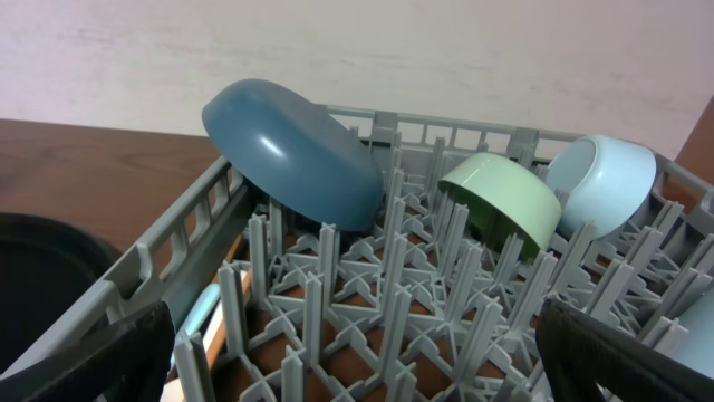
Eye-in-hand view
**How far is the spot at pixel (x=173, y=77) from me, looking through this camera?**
I'd estimate 21.7in.

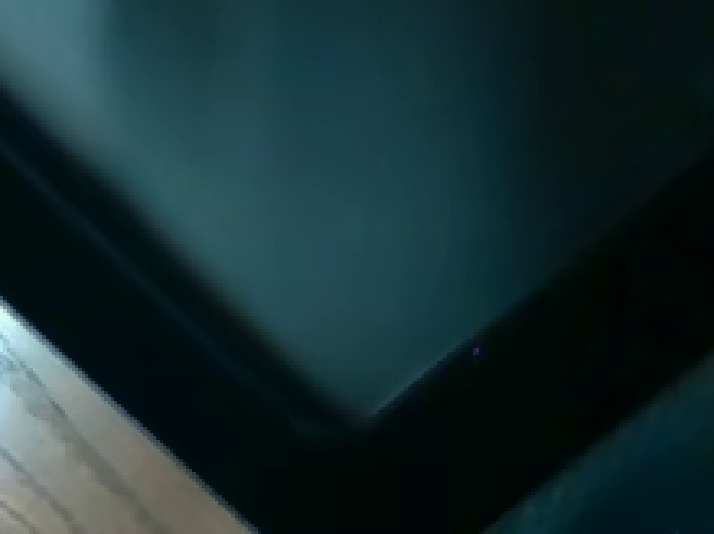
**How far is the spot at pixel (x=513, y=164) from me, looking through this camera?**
I'd estimate 8.8in.

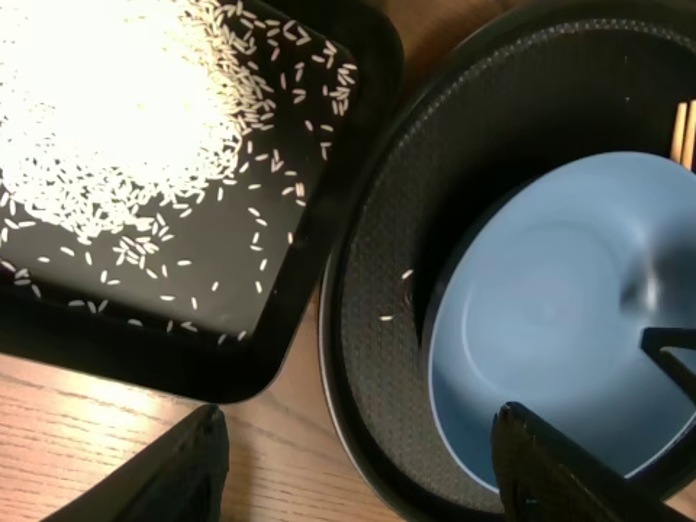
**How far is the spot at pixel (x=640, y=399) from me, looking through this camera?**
I'd estimate 12.2in.

